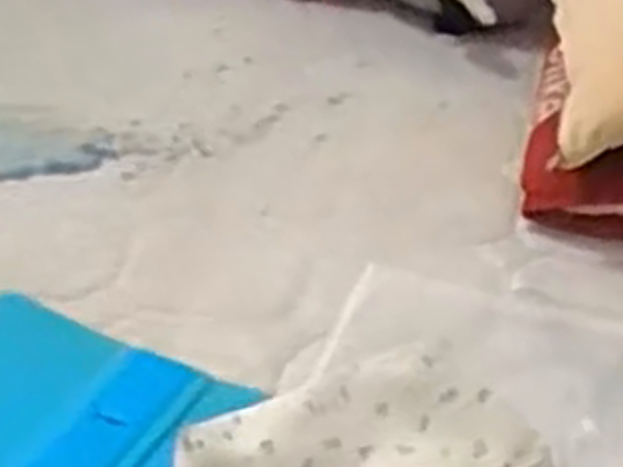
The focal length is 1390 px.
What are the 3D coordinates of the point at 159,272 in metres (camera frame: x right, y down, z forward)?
(-0.103, 0.026, 0.951)

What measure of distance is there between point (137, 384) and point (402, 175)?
0.330 metres

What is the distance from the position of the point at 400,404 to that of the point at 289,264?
193 mm

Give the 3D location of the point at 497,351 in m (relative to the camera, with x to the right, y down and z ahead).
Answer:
(0.113, 0.072, 0.843)

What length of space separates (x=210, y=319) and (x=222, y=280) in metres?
0.041

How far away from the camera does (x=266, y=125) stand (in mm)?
1170

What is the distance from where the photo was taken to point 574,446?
0.779 meters

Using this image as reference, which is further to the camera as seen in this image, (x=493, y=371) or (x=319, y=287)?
(x=319, y=287)

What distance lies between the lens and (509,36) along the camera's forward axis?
137.6 cm

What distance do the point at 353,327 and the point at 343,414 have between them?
100 mm

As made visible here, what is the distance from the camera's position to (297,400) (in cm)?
78.1

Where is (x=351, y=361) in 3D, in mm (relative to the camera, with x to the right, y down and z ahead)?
(23, 75, 822)

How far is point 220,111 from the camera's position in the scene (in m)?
1.163

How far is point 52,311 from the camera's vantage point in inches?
35.48

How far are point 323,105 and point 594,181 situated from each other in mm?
309

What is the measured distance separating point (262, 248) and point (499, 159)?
8.76 inches

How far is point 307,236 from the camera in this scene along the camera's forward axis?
0.990m

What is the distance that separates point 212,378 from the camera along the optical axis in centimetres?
82.9

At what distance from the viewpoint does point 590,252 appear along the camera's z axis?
99.9cm
